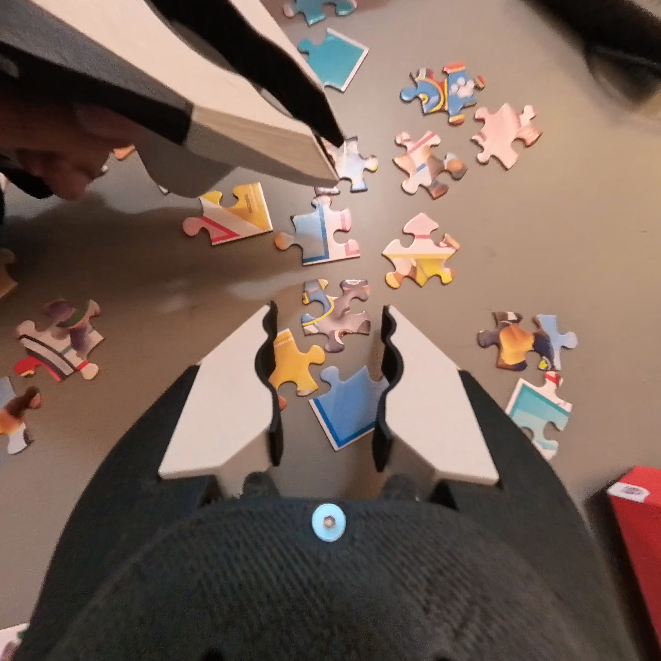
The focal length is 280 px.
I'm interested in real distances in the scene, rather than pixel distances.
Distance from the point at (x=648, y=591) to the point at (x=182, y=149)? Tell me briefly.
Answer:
About 28.3 cm, straight-line.
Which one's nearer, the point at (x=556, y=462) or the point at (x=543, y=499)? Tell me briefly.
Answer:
Should be the point at (x=543, y=499).
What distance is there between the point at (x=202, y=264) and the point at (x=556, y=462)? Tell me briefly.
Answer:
It's about 23.6 cm.
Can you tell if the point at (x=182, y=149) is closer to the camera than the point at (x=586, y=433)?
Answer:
yes
